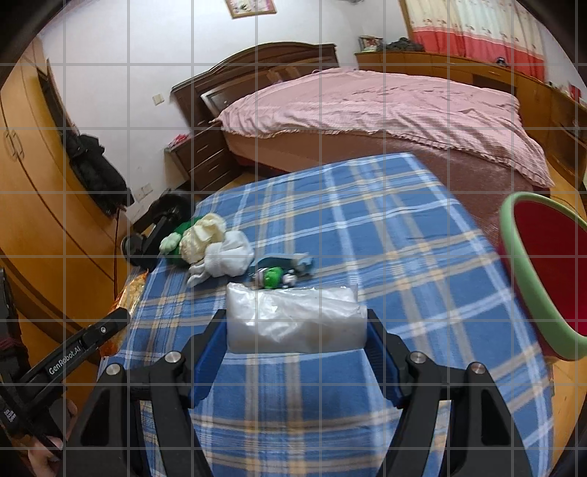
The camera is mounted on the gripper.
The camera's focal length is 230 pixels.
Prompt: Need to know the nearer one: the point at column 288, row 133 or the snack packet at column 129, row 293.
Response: The snack packet at column 129, row 293

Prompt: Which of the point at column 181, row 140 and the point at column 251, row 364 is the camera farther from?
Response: The point at column 181, row 140

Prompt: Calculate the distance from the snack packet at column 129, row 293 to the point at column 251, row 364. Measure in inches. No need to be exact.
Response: Approx. 6 in

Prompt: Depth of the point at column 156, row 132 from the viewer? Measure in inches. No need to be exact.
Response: Approx. 56 in

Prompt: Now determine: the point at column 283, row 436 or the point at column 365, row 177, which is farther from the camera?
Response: The point at column 365, row 177

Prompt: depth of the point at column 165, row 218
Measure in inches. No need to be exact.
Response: Approx. 13 in

